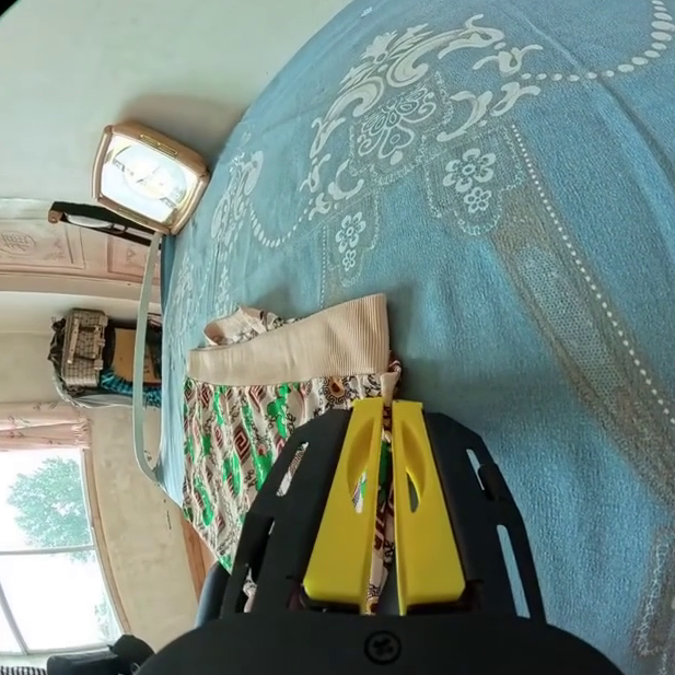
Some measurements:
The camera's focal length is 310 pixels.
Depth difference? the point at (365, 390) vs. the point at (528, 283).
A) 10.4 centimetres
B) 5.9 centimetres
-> B
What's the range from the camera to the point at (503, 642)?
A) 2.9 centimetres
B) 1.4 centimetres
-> A
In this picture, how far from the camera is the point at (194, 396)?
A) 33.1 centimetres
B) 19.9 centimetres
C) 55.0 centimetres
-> C
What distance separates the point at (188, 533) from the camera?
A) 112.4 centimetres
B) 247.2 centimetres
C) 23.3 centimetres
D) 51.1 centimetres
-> B
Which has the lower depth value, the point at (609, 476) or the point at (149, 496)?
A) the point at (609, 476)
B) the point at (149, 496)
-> A
